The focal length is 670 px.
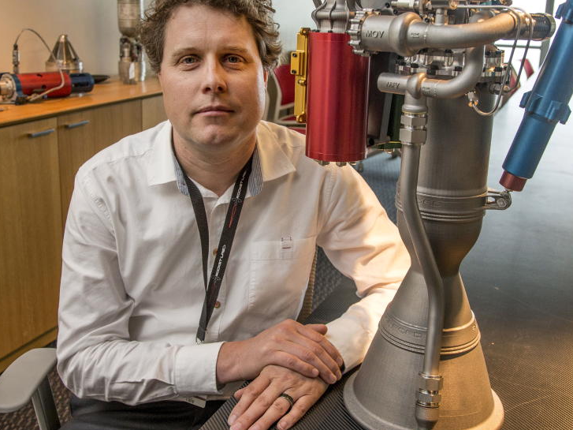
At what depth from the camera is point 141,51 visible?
343cm

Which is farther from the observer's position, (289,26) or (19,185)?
(289,26)

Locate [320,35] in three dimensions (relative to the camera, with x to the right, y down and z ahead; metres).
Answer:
(0.04, -0.20, 0.76)

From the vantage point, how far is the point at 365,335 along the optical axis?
1.10 meters

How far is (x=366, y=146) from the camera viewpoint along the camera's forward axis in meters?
0.83

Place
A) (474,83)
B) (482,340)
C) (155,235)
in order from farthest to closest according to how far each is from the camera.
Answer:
1. (155,235)
2. (482,340)
3. (474,83)

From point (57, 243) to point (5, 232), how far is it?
284 millimetres

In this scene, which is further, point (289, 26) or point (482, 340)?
point (289, 26)

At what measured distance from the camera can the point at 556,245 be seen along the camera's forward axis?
4.96ft

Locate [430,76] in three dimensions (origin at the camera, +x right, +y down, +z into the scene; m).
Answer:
(0.15, -0.15, 0.72)

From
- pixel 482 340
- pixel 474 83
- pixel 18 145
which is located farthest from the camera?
pixel 18 145

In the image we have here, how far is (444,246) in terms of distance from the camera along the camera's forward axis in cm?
81

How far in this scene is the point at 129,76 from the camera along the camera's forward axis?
11.0 feet

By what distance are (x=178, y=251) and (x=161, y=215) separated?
0.26 ft

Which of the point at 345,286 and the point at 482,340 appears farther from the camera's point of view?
the point at 345,286

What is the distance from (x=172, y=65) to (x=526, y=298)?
80 cm

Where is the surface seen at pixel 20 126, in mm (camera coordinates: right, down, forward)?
(-943, -312, 2347)

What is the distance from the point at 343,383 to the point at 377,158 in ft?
17.0

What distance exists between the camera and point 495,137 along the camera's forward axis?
243cm

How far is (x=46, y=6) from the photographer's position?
3.12m

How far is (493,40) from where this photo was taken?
0.64 m

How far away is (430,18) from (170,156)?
0.74 meters

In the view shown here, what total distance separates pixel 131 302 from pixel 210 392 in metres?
0.28
